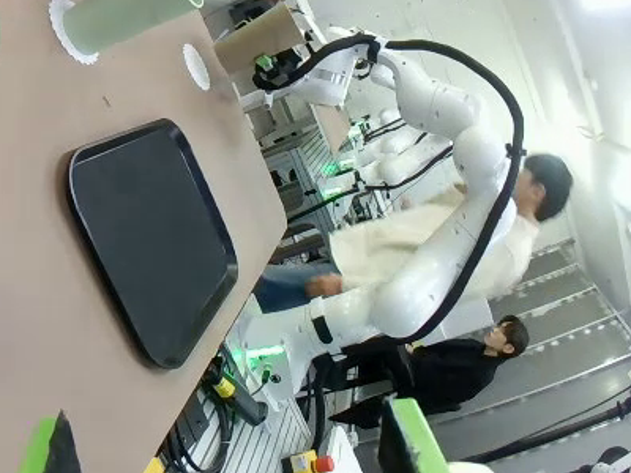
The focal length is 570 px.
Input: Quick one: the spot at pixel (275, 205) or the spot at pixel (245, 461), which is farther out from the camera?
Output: the spot at pixel (275, 205)
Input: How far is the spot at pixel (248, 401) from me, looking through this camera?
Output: about 39.8 inches
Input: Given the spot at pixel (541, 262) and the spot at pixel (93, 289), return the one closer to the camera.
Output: the spot at pixel (93, 289)
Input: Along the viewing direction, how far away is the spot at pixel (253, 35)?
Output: about 42.6 inches
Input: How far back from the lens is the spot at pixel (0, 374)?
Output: about 14.7 inches
